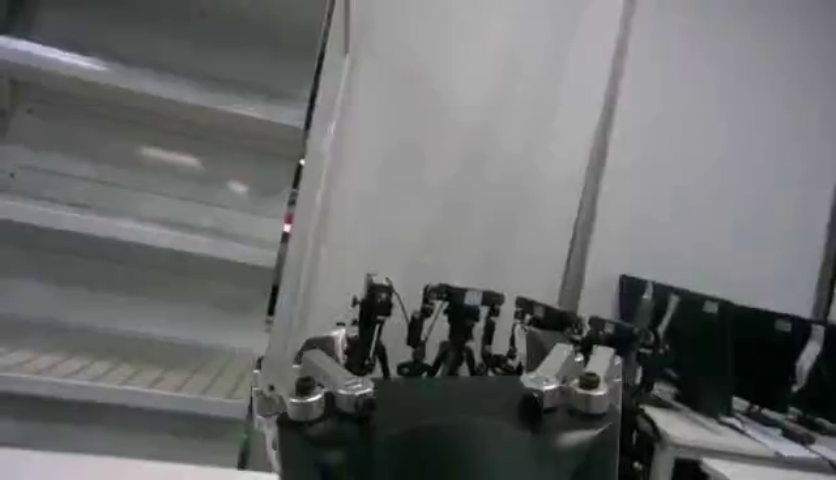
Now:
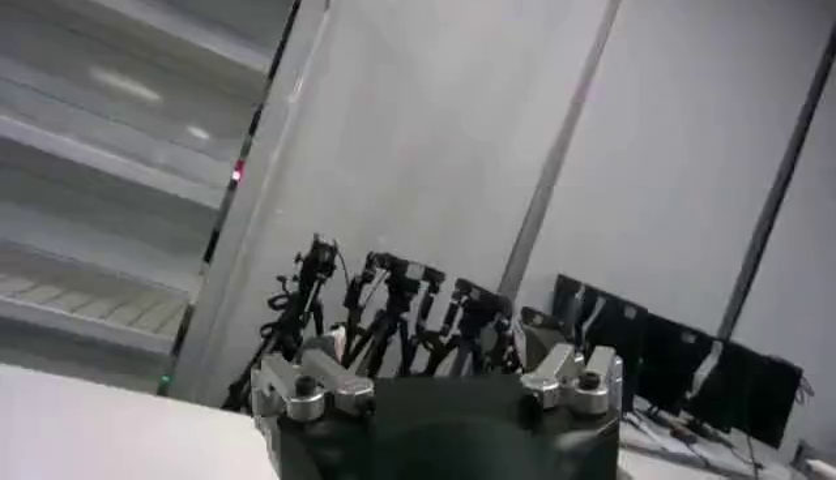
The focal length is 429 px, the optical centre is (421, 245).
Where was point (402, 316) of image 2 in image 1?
[467, 345]
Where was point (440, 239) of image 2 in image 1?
[491, 259]
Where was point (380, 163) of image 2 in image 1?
[420, 193]
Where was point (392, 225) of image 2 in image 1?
[440, 252]
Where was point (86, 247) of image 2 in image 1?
[154, 320]
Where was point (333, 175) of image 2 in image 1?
[375, 212]
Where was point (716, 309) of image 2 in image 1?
[803, 288]
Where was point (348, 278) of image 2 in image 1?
[407, 315]
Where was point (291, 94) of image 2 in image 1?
[325, 138]
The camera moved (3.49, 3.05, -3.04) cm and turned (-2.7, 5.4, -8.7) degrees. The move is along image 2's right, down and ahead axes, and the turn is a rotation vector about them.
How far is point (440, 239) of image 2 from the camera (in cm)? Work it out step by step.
Match in image 1: (491, 259)
Lens distortion: small
With the camera's turn undone = (491, 259) rotated by (2.7, -5.4, 8.7) degrees = (449, 246)
Parallax in x = 449 − 440 = 9 px, too small to triangulate
Depth ≈ 175.7 cm
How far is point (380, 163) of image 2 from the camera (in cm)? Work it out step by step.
Match in image 1: (420, 193)
Lens distortion: small
With the camera's turn undone = (420, 193) rotated by (2.7, -5.4, 8.7) degrees = (389, 170)
Parallax in x = 389 − 380 = 9 px, too small to triangulate
Depth ≈ 161.7 cm
